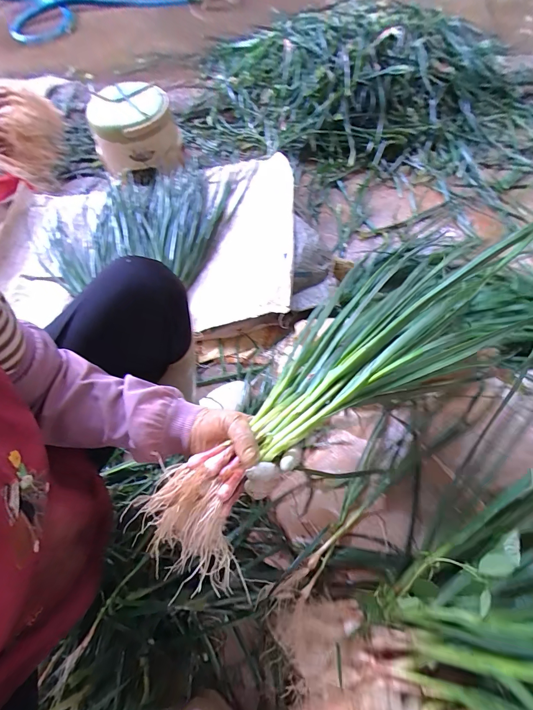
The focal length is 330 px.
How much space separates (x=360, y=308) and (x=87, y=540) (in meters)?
0.45

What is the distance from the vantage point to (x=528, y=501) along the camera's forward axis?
0.43m

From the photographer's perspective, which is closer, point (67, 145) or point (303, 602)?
point (303, 602)

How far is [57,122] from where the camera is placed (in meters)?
1.26

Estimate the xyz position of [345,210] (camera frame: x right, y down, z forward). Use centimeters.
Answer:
(25.5, -46.3, 107.1)

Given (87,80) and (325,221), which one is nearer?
(325,221)

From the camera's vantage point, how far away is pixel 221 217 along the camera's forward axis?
948 mm

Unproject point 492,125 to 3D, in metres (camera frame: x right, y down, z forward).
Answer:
(0.892, -0.907, 1.315)

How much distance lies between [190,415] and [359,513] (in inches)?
12.67

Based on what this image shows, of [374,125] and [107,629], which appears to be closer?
[107,629]

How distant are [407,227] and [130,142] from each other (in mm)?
900

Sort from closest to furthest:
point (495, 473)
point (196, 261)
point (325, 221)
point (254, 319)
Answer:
point (495, 473)
point (254, 319)
point (196, 261)
point (325, 221)

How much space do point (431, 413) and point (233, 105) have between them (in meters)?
1.26

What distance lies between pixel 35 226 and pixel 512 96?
75.46 inches

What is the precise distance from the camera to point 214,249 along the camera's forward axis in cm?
92.3

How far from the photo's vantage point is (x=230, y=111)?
48.45 inches

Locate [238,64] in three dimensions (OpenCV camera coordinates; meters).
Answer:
(-0.112, -1.149, 1.316)

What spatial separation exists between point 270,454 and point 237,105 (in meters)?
1.35

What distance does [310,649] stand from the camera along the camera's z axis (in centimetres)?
40.2

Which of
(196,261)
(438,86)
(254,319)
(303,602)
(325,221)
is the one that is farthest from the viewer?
(438,86)

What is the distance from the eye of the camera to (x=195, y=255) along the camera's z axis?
3.077ft

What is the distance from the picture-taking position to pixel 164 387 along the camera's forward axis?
0.39 m

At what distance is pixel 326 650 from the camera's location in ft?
1.30
